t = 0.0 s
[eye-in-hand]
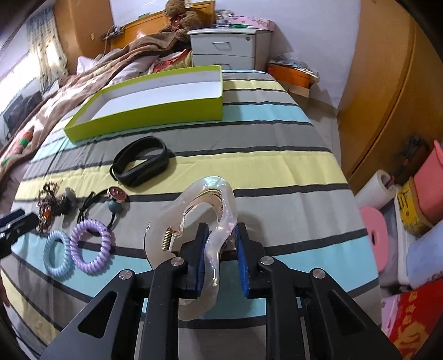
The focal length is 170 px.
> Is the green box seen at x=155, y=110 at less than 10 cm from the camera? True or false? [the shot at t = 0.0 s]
false
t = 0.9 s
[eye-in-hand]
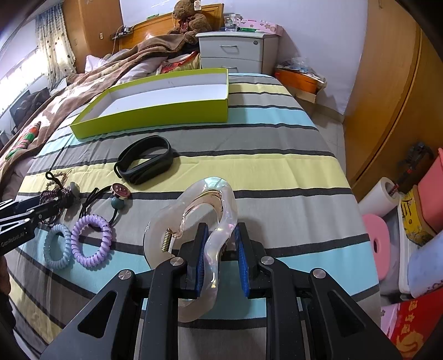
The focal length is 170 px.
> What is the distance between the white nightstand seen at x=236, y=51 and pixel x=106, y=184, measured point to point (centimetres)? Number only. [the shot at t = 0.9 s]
92.6
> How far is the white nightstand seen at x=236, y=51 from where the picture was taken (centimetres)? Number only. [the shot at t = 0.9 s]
70.2
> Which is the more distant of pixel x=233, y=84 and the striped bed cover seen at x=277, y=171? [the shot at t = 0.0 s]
pixel x=233, y=84
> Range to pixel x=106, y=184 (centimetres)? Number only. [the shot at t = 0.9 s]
15.5
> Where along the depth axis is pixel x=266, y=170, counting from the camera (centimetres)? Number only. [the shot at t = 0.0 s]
15.4
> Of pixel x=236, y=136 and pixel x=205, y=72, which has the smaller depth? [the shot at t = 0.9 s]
pixel x=236, y=136
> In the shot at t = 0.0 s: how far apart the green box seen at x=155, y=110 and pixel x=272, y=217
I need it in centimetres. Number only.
17.5
